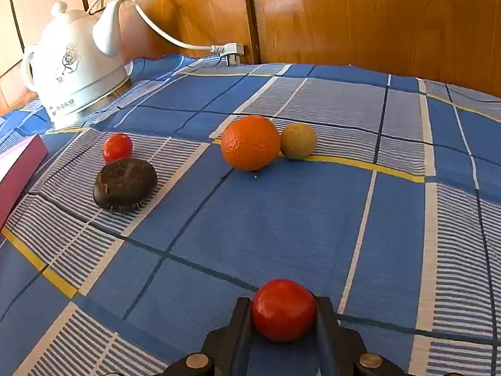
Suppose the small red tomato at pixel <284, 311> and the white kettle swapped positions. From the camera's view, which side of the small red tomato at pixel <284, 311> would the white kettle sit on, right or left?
right
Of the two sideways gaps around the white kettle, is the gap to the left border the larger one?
no
